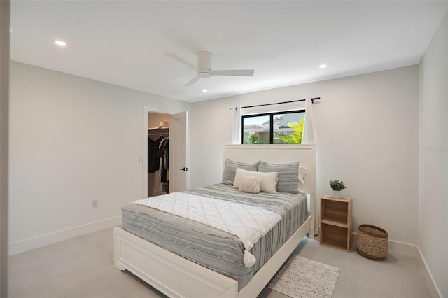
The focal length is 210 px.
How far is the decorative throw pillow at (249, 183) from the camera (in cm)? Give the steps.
Edge pixels: (238, 185), (260, 185)
Real span ≈ 32.8 cm
Span in pixels = 260 - 238 = 22 px
Depth = focal length × real span / span in pixels = 210 × 32.8 / 22 = 313.1 cm
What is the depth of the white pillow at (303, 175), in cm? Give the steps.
Edge pixels: (303, 166), (301, 183)
Real span ≈ 27.6 cm
Span in pixels = √((303 - 301)² + (183 - 166)²) = 17 px
Depth = focal length × real span / span in pixels = 210 × 27.6 / 17 = 340.9 cm
